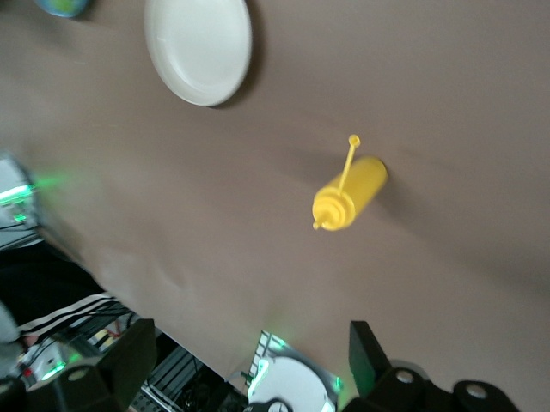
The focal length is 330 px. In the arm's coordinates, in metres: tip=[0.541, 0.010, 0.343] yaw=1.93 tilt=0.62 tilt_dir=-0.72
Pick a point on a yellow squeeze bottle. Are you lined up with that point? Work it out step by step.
Yellow squeeze bottle: at (342, 199)
Going straight down, the gripper lands at: (407, 165)
Gap right in the picture ~ -0.036 m
Gap up in the picture ~ -0.009 m
Picture right, in the arm's axes = (cos(yaw), sin(yaw)) = (cos(1.93), sin(1.93)) = (-0.352, 0.936)
Picture up, in the arm's axes = (-sin(yaw), cos(yaw)) = (-0.936, -0.352)
Move = gap right * picture right + gap up * picture up = -0.036 * (-0.352, 0.936) + (-0.009) * (-0.936, -0.352) = (0.021, -0.031) m
New position = tip + move = (0.541, 0.010) + (0.021, -0.031) = (0.562, -0.021) m
Distance to move = sqrt(0.021**2 + (-0.031)**2) = 0.037 m
Lined up (within 0.02 m)? 0.037 >= 0.02, so no
